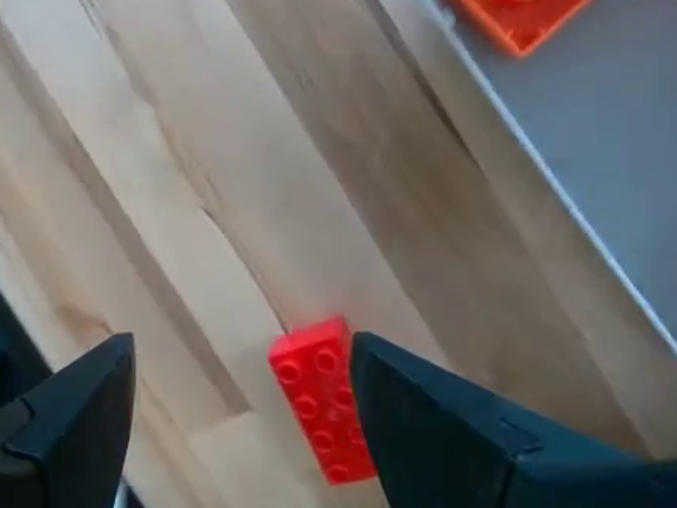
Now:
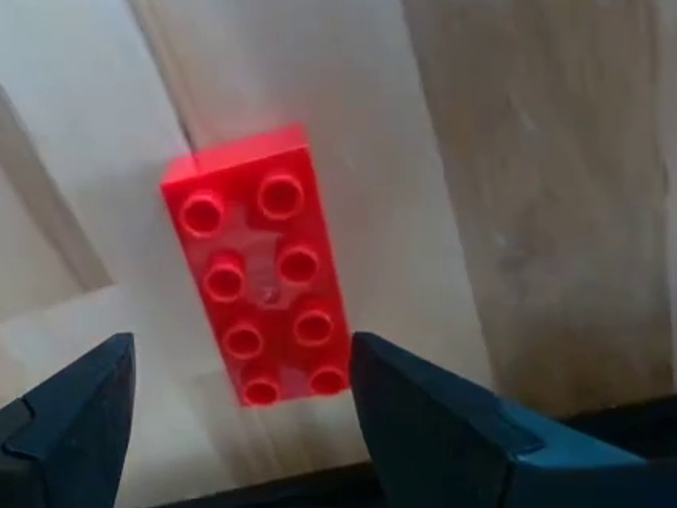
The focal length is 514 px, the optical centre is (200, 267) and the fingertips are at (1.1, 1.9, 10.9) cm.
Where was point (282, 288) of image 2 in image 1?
[338, 410]
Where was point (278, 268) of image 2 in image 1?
[334, 399]
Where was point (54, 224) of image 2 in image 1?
[217, 376]
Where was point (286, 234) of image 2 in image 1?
[333, 381]
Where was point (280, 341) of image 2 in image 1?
[342, 441]
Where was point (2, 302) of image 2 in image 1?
[190, 422]
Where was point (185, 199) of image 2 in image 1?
[278, 364]
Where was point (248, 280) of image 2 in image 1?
[319, 406]
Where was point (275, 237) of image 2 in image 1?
[329, 383]
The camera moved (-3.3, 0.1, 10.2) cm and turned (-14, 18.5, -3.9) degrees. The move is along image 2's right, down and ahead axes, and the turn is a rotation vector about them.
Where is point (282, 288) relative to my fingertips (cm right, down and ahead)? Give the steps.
In image 1: (338, 410)
Lens distortion: small
Without the rotation = (338, 410) rotated by (14, -18.5, 3.9) degrees = (161, 281)
Parallax in x = 161 - 282 = -121 px
Pixels from centre = 161 - 200 = -39 px
Depth = (focal length * move right - pixels from centre * move ahead) / parallax = (514 * (-3.3) - (-39) * 10.2) / (-121) = (-1696.2 - (-397.8)) / (-121) = -1298.4 / (-121) = 10.7 cm
Right of the camera = (x - centre x) * depth / focal length = (282 - 200) * 10.7 / 514 = 1.7 cm
Down from the camera = (y - centre y) * depth / focal length = (288 - 267) * 10.7 / 514 = 0.4 cm
Offset = (right, down, depth) - fingertips = (1.7, 0.4, 10.7) - (1.1, 1.9, 10.9) = (0.6, -1.5, -0.2) cm
Between the fingers? maybe
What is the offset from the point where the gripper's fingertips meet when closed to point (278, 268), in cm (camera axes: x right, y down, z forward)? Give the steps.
In image 1: (334, 399)
Lens distortion: small
Without the rotation = (334, 399) rotated by (14, -18.5, 3.9) degrees = (158, 271)
Parallax in x = 158 - 278 = -120 px
Pixels from centre = 158 - 200 = -42 px
Depth = (focal length * move right - pixels from centre * move ahead) / parallax = (514 * (-3.3) - (-42) * 10.2) / (-120) = (-1696.2 - (-428.4)) / (-120) = -1267.8 / (-120) = 10.6 cm
Right of the camera = (x - centre x) * depth / focal length = (278 - 200) * 10.6 / 514 = 1.6 cm
Down from the camera = (y - centre y) * depth / focal length = (268 - 267) * 10.6 / 514 = 0.0 cm
Offset = (right, down, depth) - fingertips = (1.6, 0.0, 10.6) - (1.1, 1.9, 10.9) = (0.5, -1.9, -0.3) cm
Between the fingers? no
